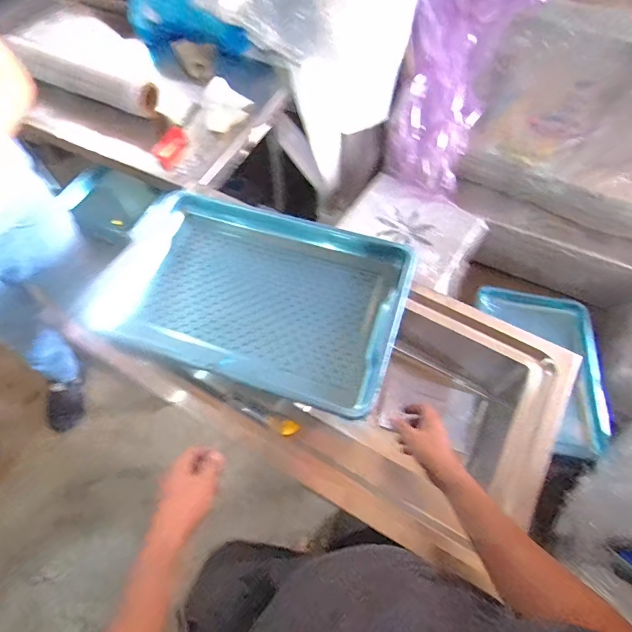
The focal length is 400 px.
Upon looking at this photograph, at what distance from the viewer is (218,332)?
2.774ft

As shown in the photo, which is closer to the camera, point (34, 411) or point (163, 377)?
point (163, 377)

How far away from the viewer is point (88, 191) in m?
1.735

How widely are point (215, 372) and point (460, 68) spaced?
1245mm

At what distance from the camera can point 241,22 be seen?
107.0 cm

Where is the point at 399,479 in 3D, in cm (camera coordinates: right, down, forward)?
(15.5, 30.3, 74.5)

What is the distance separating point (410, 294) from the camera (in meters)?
0.872

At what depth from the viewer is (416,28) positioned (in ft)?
4.171

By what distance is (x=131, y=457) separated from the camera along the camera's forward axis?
1472 millimetres

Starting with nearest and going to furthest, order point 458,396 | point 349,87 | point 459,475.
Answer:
point 459,475 < point 458,396 < point 349,87

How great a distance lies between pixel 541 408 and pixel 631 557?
41.8cm

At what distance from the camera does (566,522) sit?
1021mm

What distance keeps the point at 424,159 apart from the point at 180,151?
31.37 inches

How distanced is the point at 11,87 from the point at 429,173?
3.827 feet

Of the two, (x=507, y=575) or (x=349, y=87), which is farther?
(x=349, y=87)

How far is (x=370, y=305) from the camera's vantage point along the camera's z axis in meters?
0.859

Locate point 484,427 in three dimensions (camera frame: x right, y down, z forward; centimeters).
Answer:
(39.8, 26.2, 95.0)

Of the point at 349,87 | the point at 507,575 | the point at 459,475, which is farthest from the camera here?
the point at 349,87

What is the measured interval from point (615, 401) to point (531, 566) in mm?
1164

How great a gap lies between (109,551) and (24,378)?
2.214 feet

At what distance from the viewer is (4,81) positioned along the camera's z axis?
765 millimetres

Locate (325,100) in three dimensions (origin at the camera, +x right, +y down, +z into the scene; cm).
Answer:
(2.8, -65.0, 121.4)

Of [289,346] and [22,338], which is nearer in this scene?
[289,346]
